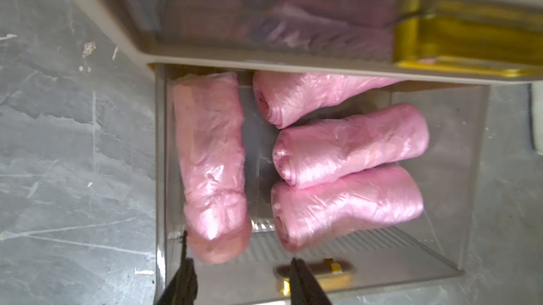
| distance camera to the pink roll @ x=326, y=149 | 14.9 cm |
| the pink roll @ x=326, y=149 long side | 10.2 cm |
